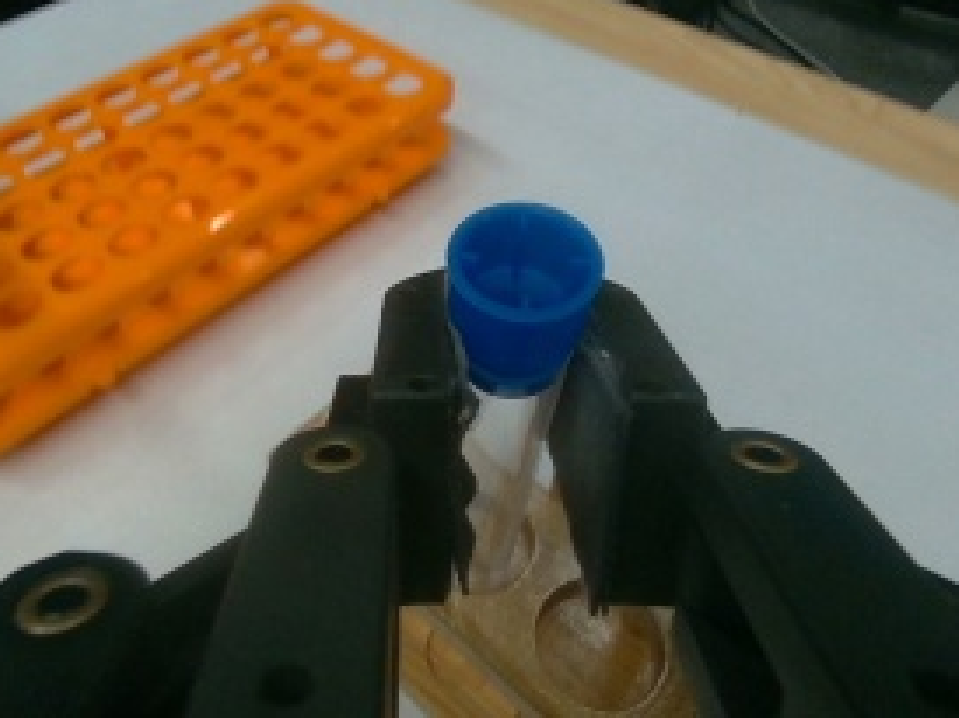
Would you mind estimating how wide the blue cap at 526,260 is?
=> about 1.3 cm
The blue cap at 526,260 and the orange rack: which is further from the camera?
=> the orange rack
